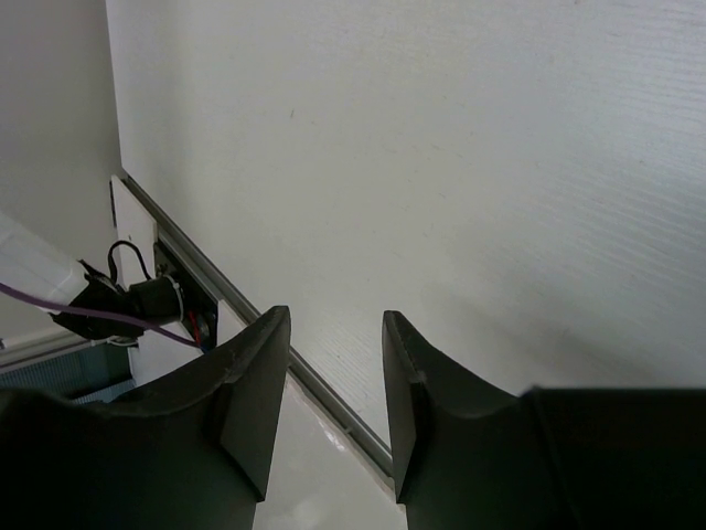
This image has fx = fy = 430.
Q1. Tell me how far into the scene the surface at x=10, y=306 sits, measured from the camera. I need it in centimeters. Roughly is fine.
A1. Roughly 74 centimeters from the viewpoint.

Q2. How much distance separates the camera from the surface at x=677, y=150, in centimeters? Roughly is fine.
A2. 16 centimeters from the camera.

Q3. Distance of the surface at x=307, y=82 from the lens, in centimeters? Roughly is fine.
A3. Approximately 30 centimeters.

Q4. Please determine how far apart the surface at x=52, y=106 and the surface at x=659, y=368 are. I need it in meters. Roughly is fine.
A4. That's roughly 0.81 meters.

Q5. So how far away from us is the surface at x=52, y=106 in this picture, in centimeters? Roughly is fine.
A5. Approximately 65 centimeters.

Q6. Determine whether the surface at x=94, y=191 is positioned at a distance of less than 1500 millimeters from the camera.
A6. yes

